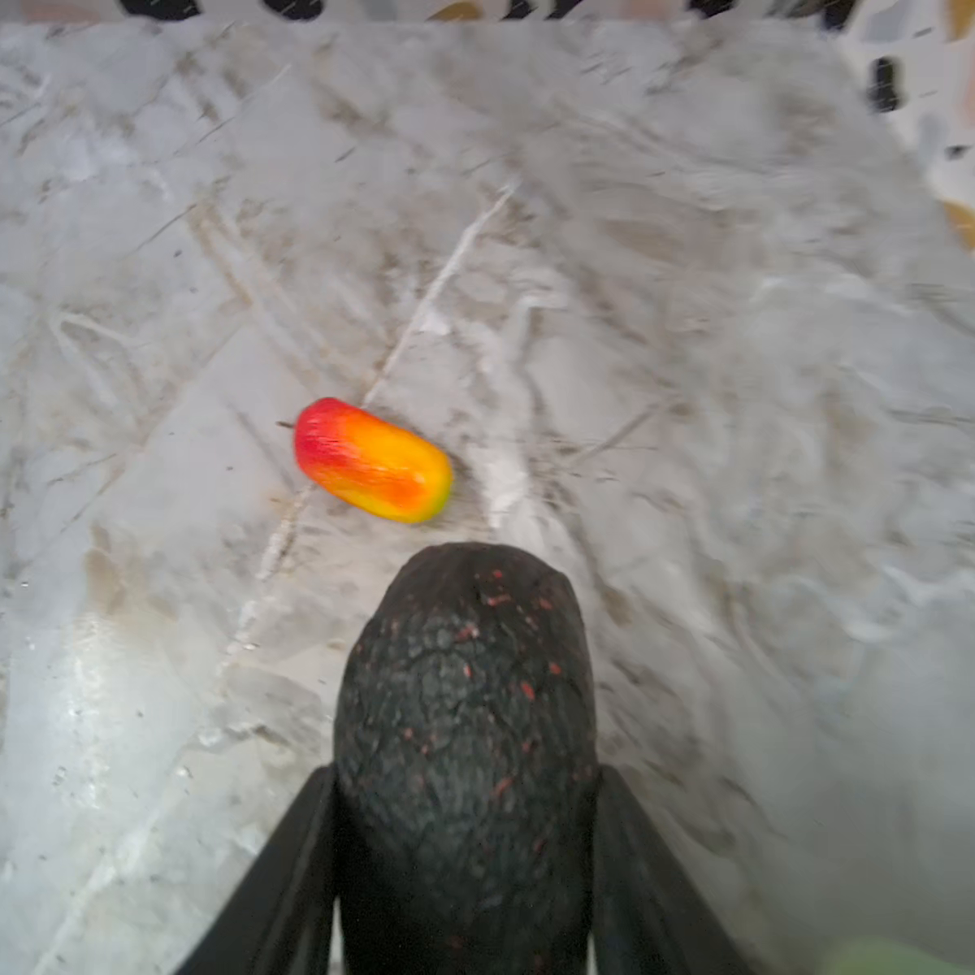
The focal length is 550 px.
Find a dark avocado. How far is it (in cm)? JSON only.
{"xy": [468, 773], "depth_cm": 7.9}
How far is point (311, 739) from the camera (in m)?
0.235
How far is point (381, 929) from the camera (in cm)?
8.0
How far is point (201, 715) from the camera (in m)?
0.232
